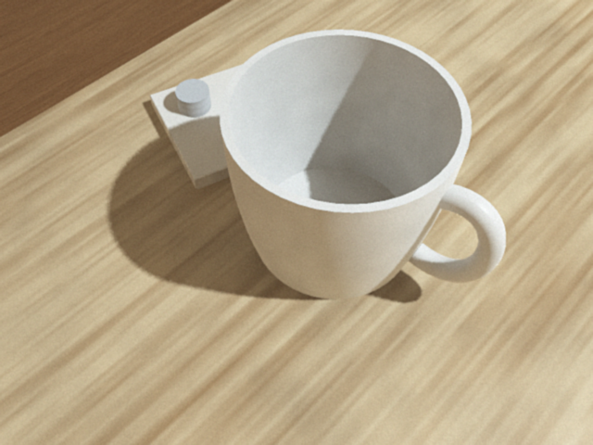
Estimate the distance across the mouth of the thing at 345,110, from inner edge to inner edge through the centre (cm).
approx. 8.7 centimetres
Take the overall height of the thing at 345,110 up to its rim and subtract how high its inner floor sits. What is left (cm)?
approx. 7.7 centimetres
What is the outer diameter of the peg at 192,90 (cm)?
approx. 1.8 centimetres
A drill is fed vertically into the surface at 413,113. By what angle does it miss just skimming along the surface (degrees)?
approx. 4 degrees
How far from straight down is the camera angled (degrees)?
approx. 34 degrees
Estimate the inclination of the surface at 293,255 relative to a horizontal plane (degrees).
approx. 84 degrees
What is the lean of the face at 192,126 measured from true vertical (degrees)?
approx. 90 degrees
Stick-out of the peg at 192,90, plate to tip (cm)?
approx. 1.1 centimetres
